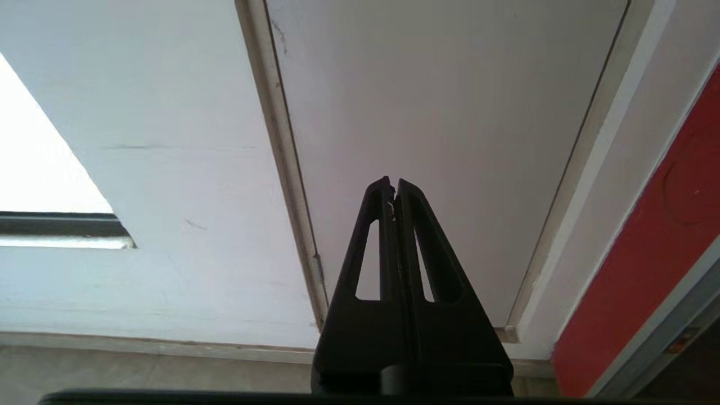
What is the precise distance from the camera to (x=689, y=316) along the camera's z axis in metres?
0.563

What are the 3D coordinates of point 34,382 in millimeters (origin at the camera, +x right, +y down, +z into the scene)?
(-1047, 571, 1155)

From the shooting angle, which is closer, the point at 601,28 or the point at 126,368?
the point at 601,28

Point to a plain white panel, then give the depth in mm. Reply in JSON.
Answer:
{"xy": [450, 113], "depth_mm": 613}

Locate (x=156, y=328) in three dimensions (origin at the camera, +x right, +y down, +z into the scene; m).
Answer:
(-0.632, 0.383, 1.116)

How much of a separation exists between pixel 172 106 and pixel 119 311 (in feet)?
2.555

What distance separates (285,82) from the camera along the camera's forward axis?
604 mm

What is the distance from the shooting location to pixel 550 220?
2.444ft

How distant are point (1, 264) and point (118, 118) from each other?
70.9cm

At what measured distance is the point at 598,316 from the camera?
75.8 centimetres

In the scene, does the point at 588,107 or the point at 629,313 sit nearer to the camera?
the point at 588,107

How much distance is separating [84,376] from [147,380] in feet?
0.713

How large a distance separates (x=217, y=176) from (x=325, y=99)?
26.4 centimetres

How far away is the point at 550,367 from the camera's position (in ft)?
3.423

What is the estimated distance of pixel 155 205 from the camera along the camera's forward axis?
2.508 ft

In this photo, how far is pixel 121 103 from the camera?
2.017 ft

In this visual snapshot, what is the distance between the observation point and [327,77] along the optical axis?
0.592 metres

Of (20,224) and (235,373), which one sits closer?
(20,224)
